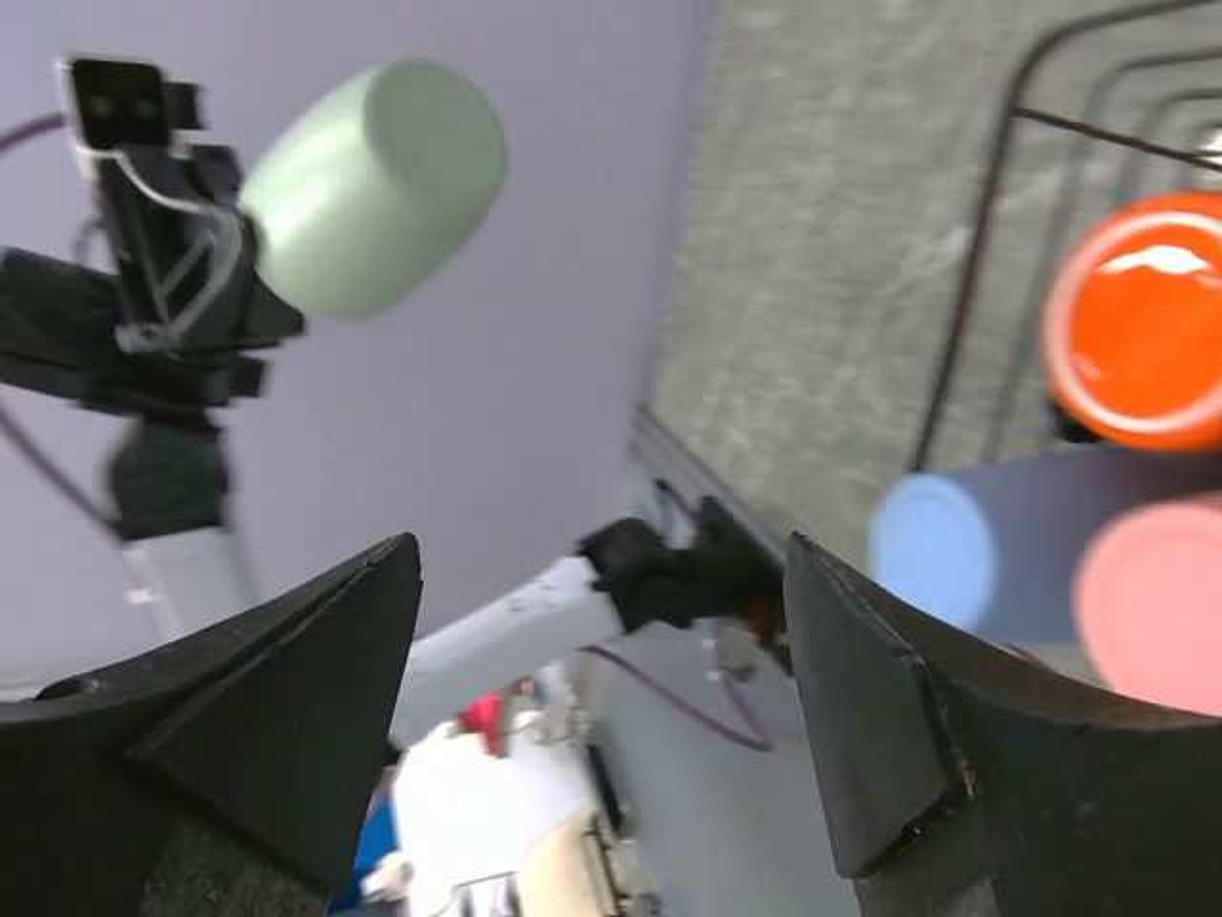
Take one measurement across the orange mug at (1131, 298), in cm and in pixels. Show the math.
Real size ~ 7.9 cm
Opposite edges: (1131, 207), (1131, 446)
Size in the image = 446 - 207 = 239 px
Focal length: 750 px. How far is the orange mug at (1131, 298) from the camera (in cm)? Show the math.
Depth = focal length * real size / size in the image = 750 * 7.9 / 239 = 24.8 cm
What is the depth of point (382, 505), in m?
0.831
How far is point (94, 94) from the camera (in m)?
0.355
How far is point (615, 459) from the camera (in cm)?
91.6
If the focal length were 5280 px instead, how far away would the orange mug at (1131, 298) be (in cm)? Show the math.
Depth = focal length * real size / size in the image = 5280 * 7.9 / 239 = 174.5 cm
